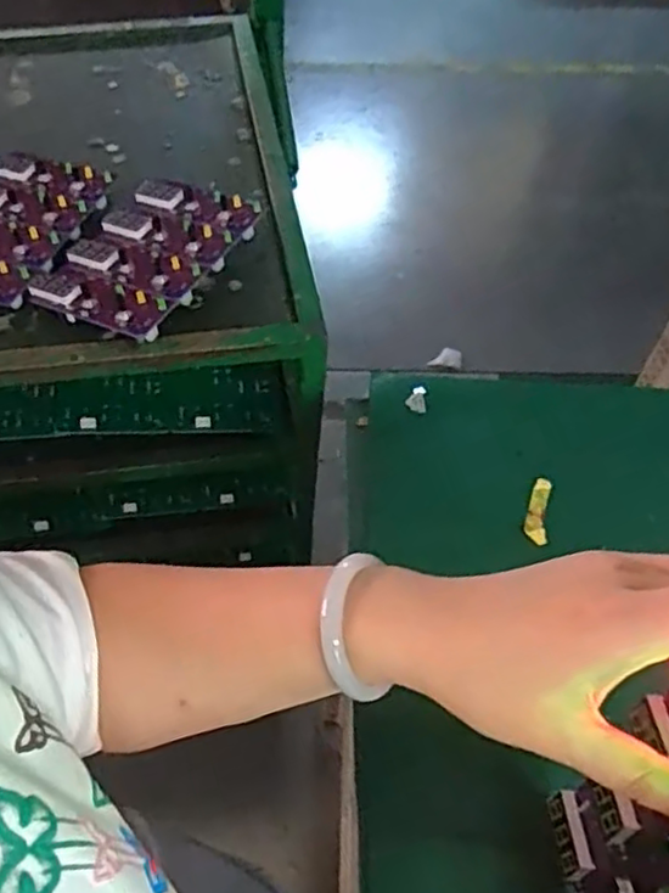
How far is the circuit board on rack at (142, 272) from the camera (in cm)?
64.5
